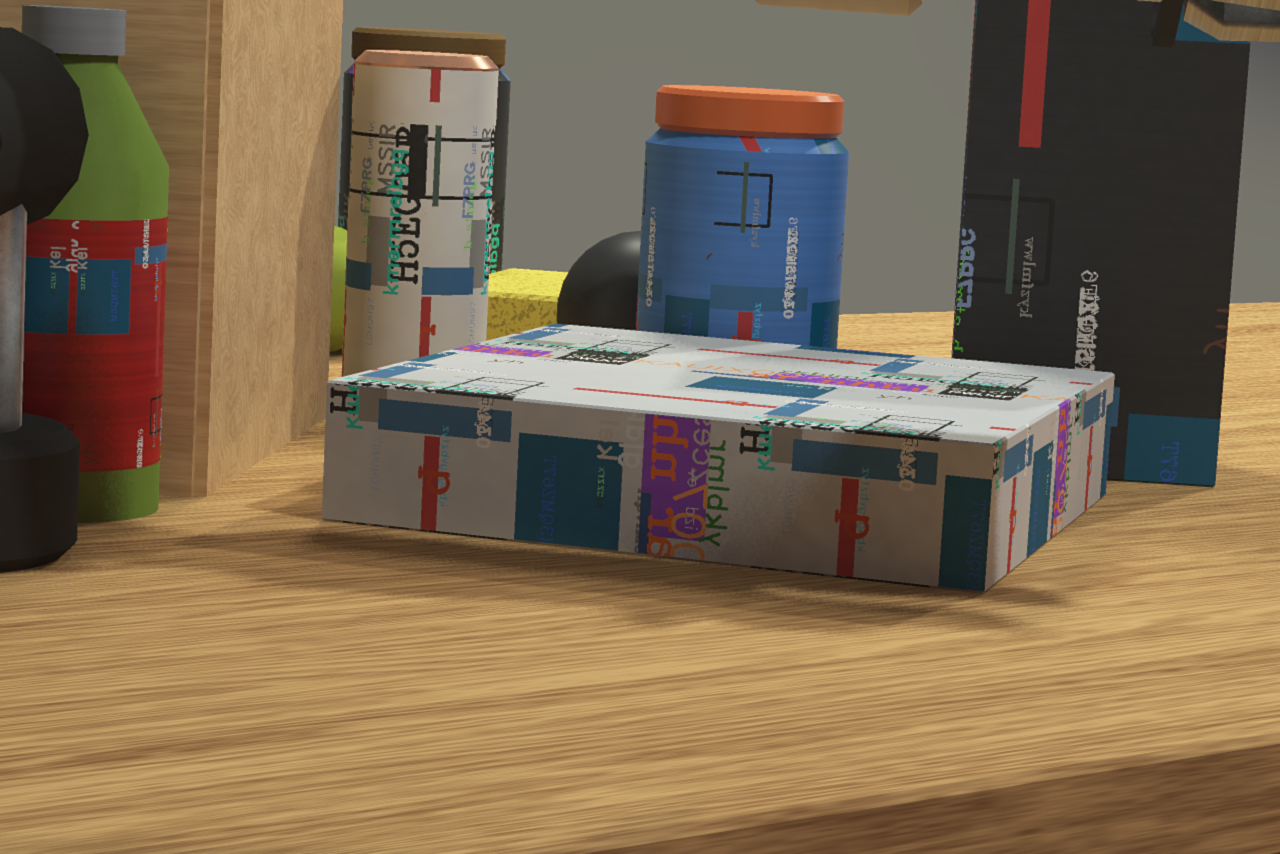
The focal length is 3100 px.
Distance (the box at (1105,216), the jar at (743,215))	12.5 cm
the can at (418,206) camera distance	112.1 cm
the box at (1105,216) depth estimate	107.3 cm
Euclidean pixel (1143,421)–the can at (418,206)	27.0 cm
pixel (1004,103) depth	107.1 cm
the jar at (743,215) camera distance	108.3 cm
